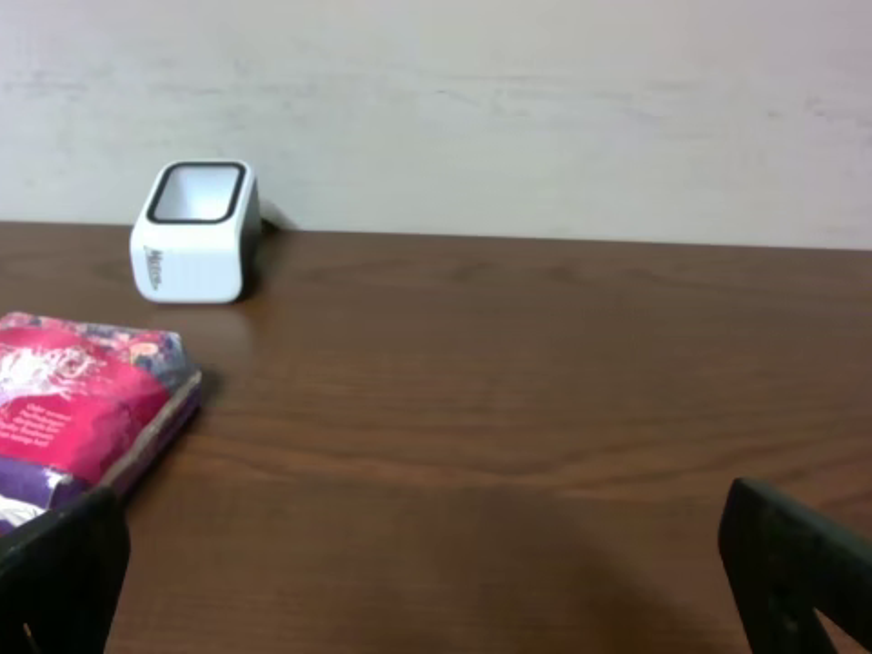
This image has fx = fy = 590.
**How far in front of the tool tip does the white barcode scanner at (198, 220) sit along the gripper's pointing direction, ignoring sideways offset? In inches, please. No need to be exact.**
Around 15 in to go.

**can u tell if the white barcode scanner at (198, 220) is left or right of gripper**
Left.

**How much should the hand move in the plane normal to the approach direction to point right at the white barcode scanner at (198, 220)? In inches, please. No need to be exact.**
Shift 7 in to the left and 2 in down.

